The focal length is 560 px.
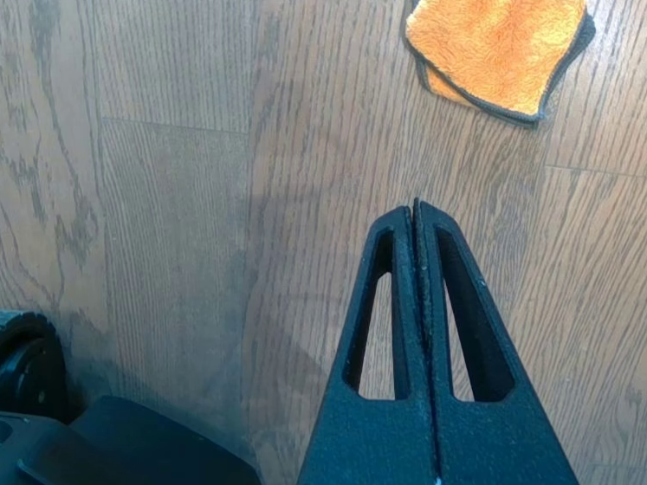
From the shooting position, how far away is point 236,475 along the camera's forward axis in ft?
1.82

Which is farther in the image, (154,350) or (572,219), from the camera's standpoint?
(154,350)

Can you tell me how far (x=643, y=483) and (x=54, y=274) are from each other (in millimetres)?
628

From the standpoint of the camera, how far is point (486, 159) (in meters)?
0.46

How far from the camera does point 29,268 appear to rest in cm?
53.9

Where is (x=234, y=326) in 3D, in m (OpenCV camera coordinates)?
(-0.084, 0.080, 0.538)

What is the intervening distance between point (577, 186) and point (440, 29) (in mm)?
179

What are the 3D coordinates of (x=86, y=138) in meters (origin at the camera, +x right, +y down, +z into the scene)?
(-0.199, -0.088, 0.488)

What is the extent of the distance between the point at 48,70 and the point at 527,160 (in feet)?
1.30

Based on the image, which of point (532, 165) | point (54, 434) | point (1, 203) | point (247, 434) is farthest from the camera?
point (247, 434)

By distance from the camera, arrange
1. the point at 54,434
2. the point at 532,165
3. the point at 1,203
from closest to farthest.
the point at 54,434 < the point at 532,165 < the point at 1,203

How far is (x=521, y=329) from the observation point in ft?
1.66

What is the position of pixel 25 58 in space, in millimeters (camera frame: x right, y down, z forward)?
(-239, -148, 469)

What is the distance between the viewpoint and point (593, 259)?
1.567 feet

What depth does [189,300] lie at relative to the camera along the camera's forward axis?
20.98 inches

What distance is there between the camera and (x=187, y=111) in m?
0.47

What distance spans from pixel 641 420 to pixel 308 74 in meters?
0.46

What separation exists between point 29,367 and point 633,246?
0.53 meters

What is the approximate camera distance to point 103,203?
507mm

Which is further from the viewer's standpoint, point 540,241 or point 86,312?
point 86,312

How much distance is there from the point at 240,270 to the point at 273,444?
195 millimetres

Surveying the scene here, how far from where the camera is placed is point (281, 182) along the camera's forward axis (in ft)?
1.58
